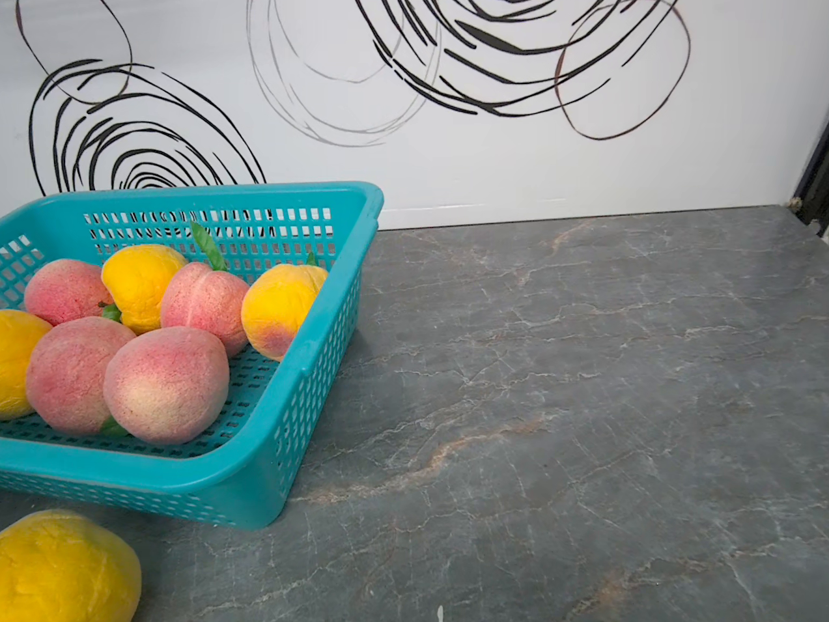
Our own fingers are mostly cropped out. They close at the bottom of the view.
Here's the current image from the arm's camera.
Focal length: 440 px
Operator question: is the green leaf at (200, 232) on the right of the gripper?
no
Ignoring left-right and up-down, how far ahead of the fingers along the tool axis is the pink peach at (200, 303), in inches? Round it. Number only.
10
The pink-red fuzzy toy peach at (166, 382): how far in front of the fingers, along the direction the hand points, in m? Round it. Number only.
0.17
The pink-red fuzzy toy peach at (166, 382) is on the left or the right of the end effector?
left
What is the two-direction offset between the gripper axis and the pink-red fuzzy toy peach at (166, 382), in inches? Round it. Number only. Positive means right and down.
[-6, 2]
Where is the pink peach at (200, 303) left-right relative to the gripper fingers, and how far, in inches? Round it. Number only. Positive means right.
-6
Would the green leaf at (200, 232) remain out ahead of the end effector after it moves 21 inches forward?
no
